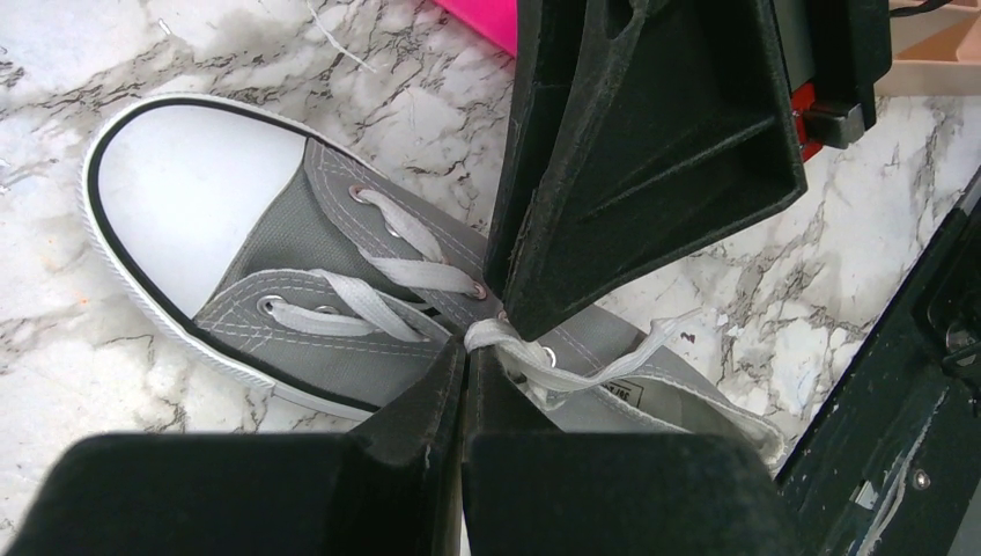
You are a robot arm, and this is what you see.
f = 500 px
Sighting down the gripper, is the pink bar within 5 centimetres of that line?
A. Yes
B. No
A
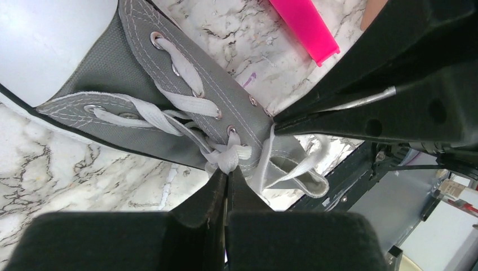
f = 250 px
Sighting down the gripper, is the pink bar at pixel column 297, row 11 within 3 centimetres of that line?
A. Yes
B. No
B
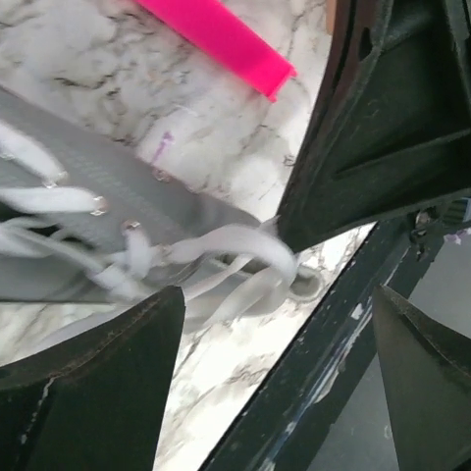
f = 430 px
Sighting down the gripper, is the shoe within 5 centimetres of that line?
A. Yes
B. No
B
